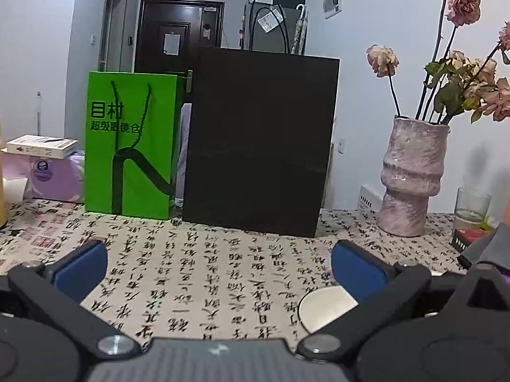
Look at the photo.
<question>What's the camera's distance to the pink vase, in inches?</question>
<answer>approximately 25.2 inches</answer>
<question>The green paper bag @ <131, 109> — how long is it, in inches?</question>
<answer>approximately 11.0 inches</answer>
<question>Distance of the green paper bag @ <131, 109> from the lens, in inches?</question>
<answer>approximately 25.5 inches</answer>
